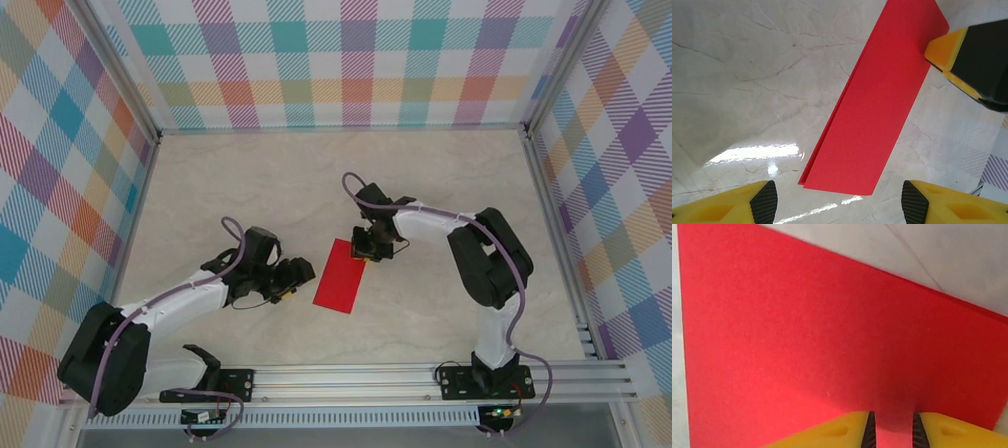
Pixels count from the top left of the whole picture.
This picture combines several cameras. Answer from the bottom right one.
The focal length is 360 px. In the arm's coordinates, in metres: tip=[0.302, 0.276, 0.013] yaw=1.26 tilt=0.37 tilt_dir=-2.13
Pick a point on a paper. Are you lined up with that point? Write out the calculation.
Paper: at (829, 338)
Going straight down, the gripper lands at: (897, 422)
Gap right in the picture ≈ -0.018 m
Gap up in the picture ≈ 0.023 m
Picture right, in the arm's axes = (cos(yaw), sin(yaw)) = (cos(1.26), sin(1.26)) = (0.306, 0.952)
Picture up, in the arm's axes = (-sin(yaw), cos(yaw)) = (-0.952, 0.306)
Move = gap right × picture right + gap up × picture up = -0.018 × (0.306, 0.952) + 0.023 × (-0.952, 0.306) = (-0.027, -0.010) m
Target = tip + move = (0.302, 0.276) + (-0.027, -0.010) = (0.275, 0.266) m
Distance to move = √((-0.027)² + (-0.010)²) = 0.029 m
Lined up (within 0.02 m)? 0.029 ≥ 0.02, so no
